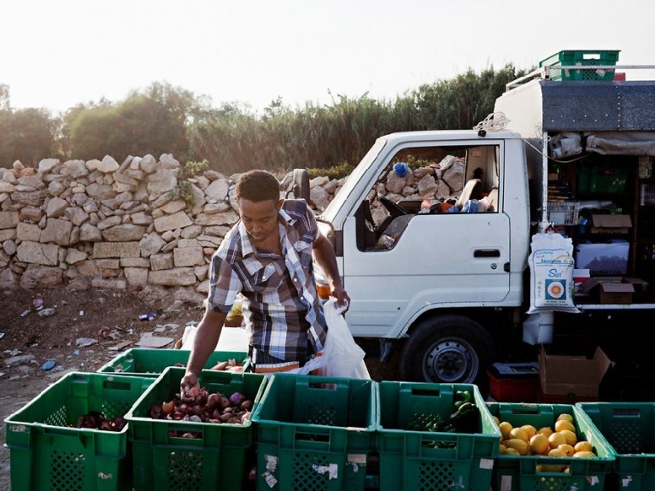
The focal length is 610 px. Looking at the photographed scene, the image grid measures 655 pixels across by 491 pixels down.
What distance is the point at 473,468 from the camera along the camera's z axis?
245cm

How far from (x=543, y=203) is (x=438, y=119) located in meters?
9.55

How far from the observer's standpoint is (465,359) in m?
5.18

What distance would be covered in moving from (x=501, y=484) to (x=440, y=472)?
0.28 meters

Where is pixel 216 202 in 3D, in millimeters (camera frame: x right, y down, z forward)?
(-1722, -662, 9542)

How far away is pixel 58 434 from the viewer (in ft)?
8.50

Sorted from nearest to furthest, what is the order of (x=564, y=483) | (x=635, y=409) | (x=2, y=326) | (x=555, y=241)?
(x=564, y=483) → (x=635, y=409) → (x=555, y=241) → (x=2, y=326)

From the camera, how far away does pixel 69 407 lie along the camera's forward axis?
315 centimetres

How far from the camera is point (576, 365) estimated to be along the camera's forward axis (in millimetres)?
4703

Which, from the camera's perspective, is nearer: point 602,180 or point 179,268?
point 602,180

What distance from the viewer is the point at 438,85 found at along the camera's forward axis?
49.0 ft

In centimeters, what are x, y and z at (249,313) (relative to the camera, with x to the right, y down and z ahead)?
(-41, 36, 322)

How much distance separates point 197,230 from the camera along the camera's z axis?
31.0ft

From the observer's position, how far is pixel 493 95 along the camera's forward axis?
14.4 m

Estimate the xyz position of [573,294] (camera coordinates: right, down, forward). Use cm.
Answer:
(196, 39, 488)

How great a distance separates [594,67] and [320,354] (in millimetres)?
3519

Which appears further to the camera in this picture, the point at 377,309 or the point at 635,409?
the point at 377,309

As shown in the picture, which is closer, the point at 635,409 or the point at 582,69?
the point at 635,409

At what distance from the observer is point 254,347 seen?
321cm

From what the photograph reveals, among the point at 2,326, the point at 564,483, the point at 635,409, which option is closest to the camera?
the point at 564,483

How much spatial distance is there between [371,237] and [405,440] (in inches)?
118

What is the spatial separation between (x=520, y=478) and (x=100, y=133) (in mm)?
16729

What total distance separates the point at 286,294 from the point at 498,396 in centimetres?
262
